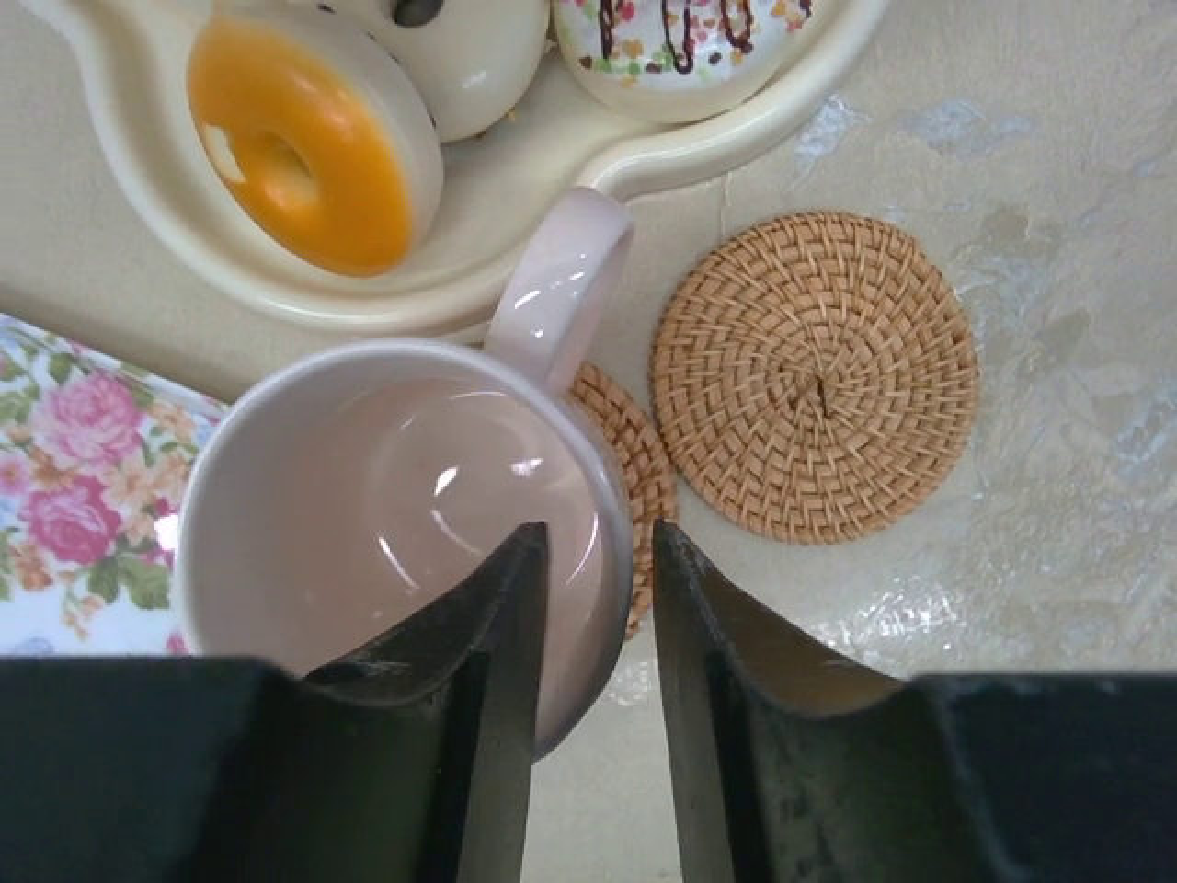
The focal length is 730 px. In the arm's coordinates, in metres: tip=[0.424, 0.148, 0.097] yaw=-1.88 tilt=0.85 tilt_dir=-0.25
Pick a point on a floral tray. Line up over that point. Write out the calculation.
Floral tray: at (100, 436)
Spot straight below the gripper: (596, 539)
Error right in the picture ≈ -0.163 m
Error up in the picture ≈ 0.020 m
Picture right, in the arm's axes = (cos(yaw), sin(yaw)) = (cos(-1.88), sin(-1.88)) = (-0.304, -0.953)
Picture up, in the arm's axes = (-sin(yaw), cos(yaw)) = (0.953, -0.304)
Move = error right × picture right + error up × picture up = -0.163 × (-0.304, -0.953) + 0.020 × (0.953, -0.304) = (0.069, 0.149) m
Goal = tip + move = (0.424, 0.148) + (0.069, 0.149) = (0.493, 0.297) m
Distance to move = √(0.069² + 0.149²) = 0.164 m
Lined up before the move (within 0.02 m)? 0.164 ≥ 0.02, so no
